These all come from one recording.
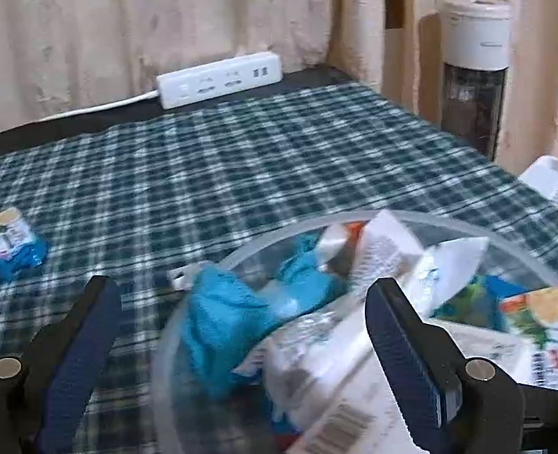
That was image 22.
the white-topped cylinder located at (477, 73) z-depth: 58.8 cm
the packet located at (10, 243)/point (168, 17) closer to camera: The packet located at (10, 243)
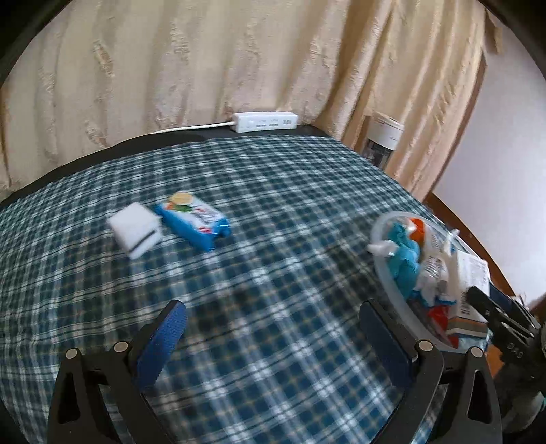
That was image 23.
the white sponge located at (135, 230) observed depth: 17.5 cm
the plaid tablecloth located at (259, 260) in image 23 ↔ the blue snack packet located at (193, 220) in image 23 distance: 8.0 cm
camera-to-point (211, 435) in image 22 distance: 19.8 cm
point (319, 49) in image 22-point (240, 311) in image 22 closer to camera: Point (240, 311) in image 22
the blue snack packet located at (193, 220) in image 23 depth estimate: 20.4 cm
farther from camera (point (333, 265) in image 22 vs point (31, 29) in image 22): Point (31, 29) in image 22
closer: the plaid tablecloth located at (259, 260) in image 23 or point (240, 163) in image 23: The plaid tablecloth located at (259, 260) in image 23
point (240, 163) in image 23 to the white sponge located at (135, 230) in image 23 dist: 22.3 cm
